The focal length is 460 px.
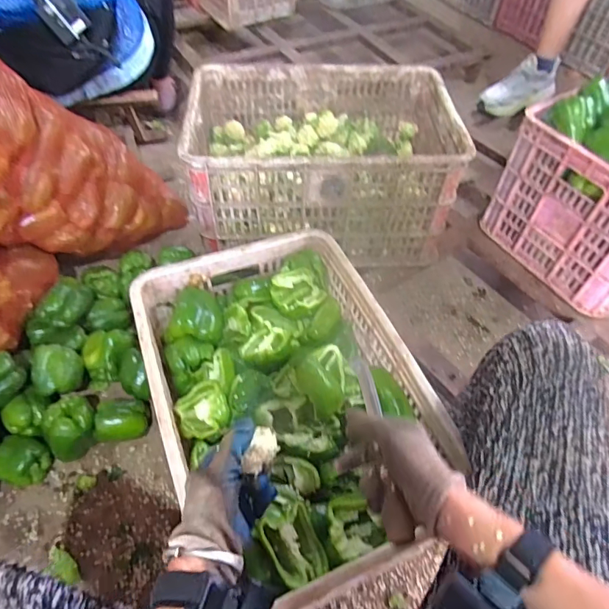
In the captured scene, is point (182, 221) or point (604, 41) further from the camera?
point (604, 41)

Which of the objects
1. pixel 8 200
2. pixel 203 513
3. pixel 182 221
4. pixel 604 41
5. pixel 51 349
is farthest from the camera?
pixel 604 41

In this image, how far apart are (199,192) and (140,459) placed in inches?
19.66

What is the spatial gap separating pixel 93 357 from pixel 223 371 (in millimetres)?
338

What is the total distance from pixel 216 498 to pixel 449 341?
0.732 meters

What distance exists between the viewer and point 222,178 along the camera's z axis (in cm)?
81.4

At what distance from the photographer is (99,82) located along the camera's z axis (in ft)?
3.535

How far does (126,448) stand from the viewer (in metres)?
0.856

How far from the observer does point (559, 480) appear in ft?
1.308

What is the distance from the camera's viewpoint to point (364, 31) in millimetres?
1666

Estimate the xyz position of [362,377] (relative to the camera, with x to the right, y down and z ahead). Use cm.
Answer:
(6.5, 8.1, 50.9)

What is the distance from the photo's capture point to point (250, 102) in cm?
103.6

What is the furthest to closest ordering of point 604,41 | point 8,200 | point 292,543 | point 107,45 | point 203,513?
point 604,41, point 107,45, point 8,200, point 292,543, point 203,513

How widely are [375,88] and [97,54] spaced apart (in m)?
0.603

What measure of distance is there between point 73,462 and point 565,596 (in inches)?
31.31

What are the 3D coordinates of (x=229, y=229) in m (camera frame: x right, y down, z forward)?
(-0.148, -0.149, 0.906)

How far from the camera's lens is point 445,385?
82.2 centimetres

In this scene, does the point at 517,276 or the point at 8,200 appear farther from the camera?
the point at 517,276

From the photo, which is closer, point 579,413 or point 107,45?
point 579,413

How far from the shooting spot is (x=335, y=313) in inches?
31.09

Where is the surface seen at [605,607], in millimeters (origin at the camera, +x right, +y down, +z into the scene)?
(201, 202, 305)

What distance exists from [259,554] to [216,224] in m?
0.579

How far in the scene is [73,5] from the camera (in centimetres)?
93.2
